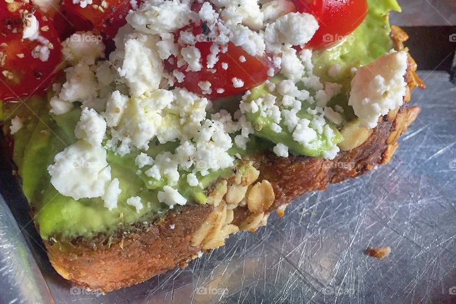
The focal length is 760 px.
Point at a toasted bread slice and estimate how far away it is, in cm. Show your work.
Position in the image: (229, 205)
Edge pixels: (72, 281), (419, 112)
Size in pixels = sqrt((419 - 72)^2 + (281 - 112)^2) = 386 px
Real size: about 10.7 cm
Distance from the camera = focal length * real size / size in pixels = 760 * 10.7 / 386 = 21.1 cm
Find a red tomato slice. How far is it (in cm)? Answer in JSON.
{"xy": [7, 50], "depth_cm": 21.2}
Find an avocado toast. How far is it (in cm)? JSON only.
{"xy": [179, 71], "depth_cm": 20.1}
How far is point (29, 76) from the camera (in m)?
0.21
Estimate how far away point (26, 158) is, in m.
0.21
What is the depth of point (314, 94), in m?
0.21
